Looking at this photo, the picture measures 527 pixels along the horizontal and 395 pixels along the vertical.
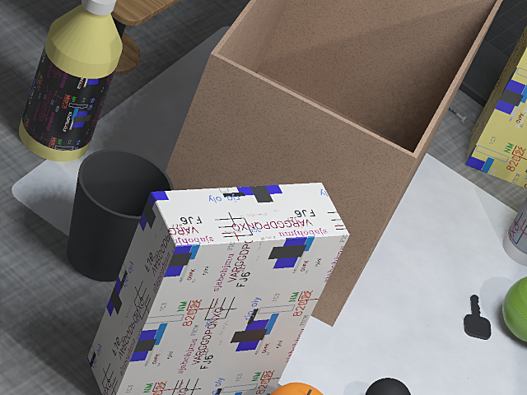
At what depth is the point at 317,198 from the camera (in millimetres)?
1635

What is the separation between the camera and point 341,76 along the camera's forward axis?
6.693ft

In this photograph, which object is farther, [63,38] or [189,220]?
[63,38]

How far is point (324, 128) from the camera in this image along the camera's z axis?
171.1 cm

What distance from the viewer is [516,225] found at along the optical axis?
197.3cm

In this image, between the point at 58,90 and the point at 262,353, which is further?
the point at 58,90

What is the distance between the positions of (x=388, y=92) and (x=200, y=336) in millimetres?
482

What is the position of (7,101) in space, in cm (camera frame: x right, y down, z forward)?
(-24.9, -9.3, 192.2)

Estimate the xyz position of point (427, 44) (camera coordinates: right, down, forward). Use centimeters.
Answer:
(16.5, -15.4, 198.0)

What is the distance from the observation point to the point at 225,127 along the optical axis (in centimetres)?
174.9

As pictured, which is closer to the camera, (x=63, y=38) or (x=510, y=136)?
(x=63, y=38)

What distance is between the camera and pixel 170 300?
5.221ft

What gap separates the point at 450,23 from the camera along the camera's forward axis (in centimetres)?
195.7

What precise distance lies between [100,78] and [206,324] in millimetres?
302

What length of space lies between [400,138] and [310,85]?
110mm

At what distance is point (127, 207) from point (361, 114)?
35.4 cm

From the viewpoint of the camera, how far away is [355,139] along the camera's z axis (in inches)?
67.15
